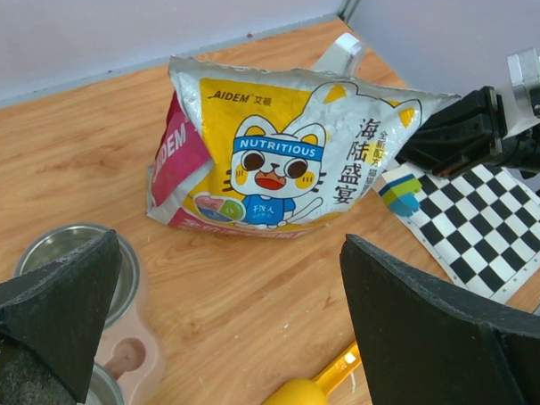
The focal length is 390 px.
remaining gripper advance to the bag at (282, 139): 20.9 cm
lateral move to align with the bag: right: 5.1 cm
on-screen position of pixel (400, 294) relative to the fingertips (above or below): below
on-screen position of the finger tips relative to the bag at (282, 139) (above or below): below
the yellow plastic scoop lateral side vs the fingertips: right
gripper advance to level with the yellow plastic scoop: 2.8 cm
